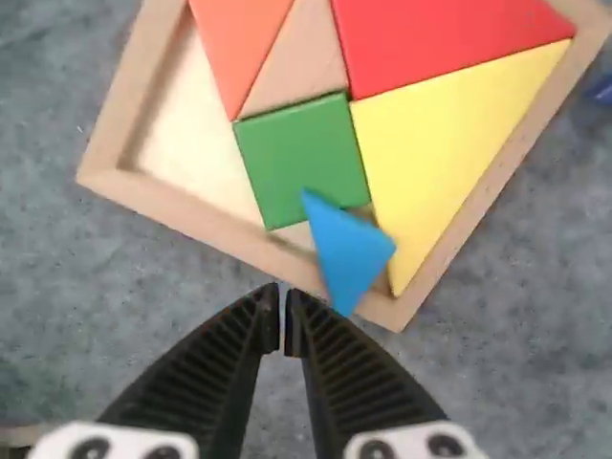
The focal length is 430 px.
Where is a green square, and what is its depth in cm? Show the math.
Location: (301, 158)
Edge pixels: (249, 175), (358, 146)
Size in pixels = √((358 − 249)² + (175 − 146)²) = 113 px
Actual size ≈ 3.4 cm
Depth = focal length × actual size ÷ size in pixels = 430 × 3.4 ÷ 113 = 12.9 cm
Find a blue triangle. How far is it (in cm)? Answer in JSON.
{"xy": [346, 251], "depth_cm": 13.7}
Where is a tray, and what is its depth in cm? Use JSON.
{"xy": [106, 172], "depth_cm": 13.1}
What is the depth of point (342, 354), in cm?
9.9
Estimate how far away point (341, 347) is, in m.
0.101
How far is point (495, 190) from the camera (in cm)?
14.1
